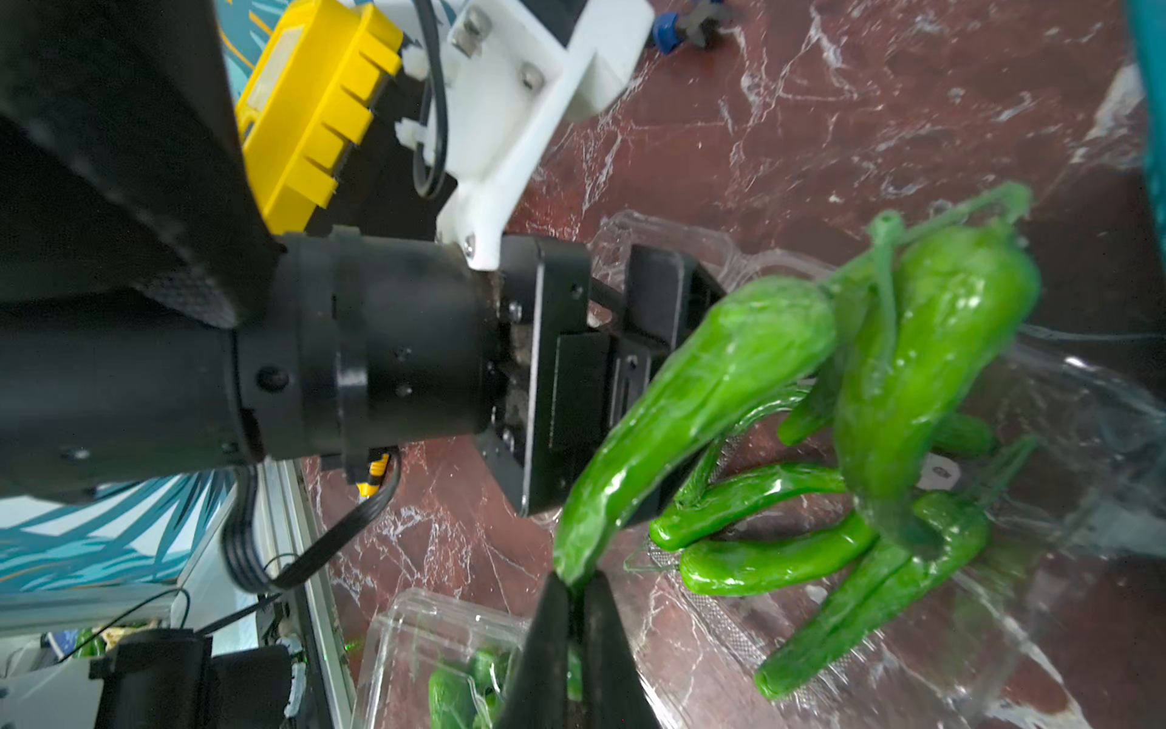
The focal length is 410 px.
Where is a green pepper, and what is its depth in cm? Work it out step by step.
Position in the image: (893, 578)
Edges: (776, 699), (972, 502)
Apparent size = √((972 − 776)² + (699 − 502)²) = 278 px
Physical size ≈ 9.9 cm
Depth = focal length × physical size / apparent size = 410 × 9.9 / 278 = 14.6 cm
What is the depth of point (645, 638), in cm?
21.7
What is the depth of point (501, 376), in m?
0.11
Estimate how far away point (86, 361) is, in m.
0.07
